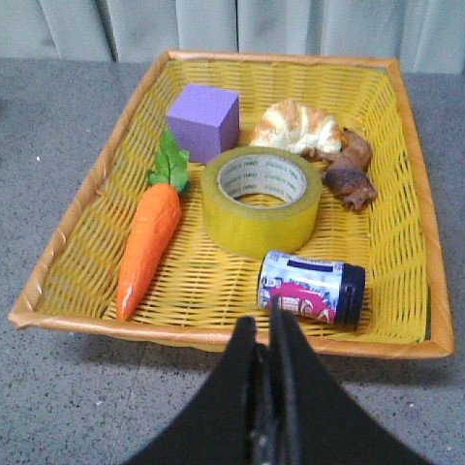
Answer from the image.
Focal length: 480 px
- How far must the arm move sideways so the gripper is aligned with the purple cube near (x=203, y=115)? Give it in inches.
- left by 2.4 in
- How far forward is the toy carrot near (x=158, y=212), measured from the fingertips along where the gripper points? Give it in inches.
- 11.9 in
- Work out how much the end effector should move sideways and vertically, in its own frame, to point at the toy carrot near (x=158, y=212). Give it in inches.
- left by 3.7 in, then down by 2.8 in
